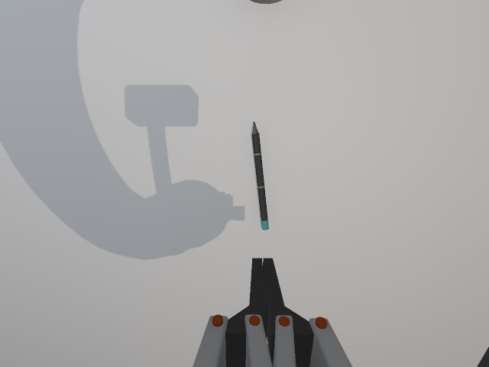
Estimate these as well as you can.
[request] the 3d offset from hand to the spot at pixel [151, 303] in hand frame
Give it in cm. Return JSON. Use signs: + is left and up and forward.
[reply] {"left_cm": 15.7, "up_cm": -19.5, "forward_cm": 16.7}
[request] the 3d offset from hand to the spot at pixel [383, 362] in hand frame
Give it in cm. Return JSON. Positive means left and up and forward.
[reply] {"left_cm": -20.2, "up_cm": -27.9, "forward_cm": 14.1}
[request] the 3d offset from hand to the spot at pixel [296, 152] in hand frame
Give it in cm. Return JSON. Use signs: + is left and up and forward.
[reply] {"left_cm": -5.0, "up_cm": 4.2, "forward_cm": 16.7}
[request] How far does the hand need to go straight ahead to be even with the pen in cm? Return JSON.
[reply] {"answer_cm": 15.9}
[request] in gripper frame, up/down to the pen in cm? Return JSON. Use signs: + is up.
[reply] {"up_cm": 1.2}
